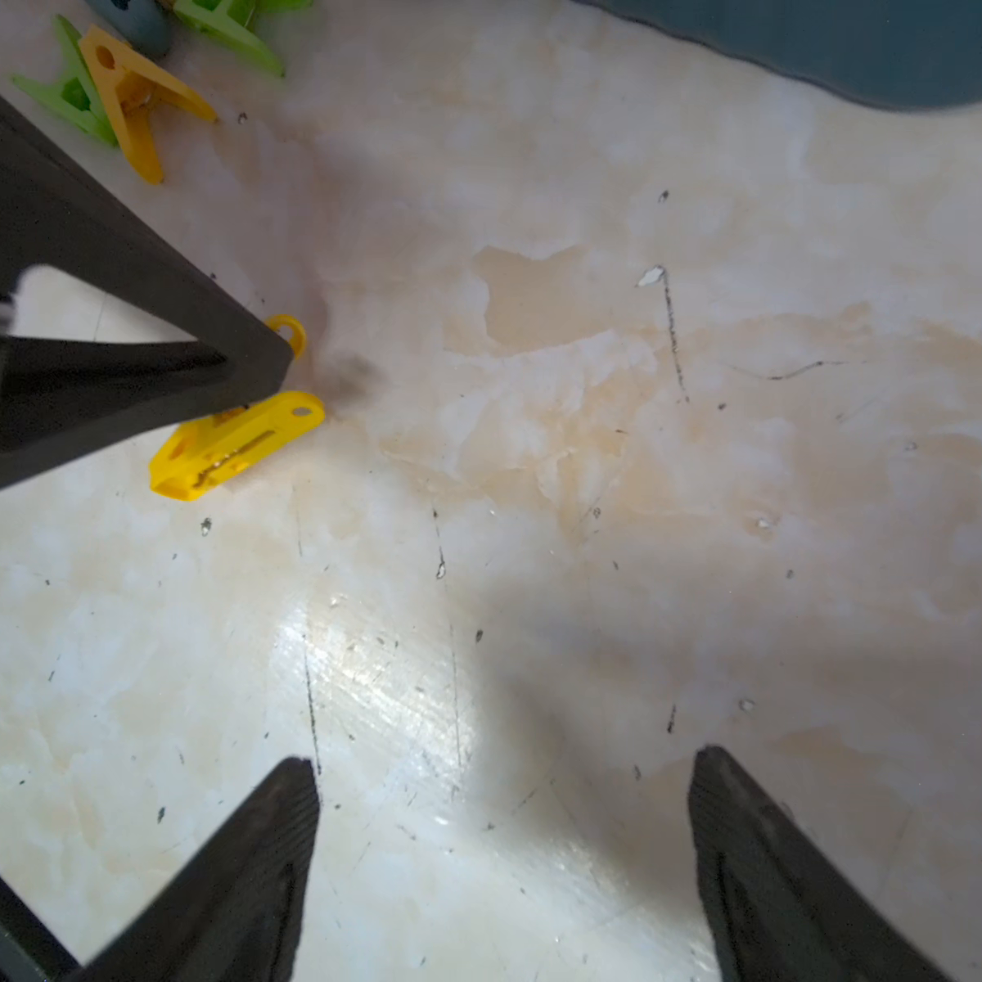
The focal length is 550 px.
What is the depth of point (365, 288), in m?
0.166
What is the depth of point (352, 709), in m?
0.151
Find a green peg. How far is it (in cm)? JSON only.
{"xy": [73, 100], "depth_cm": 19.4}
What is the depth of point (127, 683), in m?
0.168
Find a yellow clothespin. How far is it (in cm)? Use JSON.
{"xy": [214, 448], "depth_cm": 14.8}
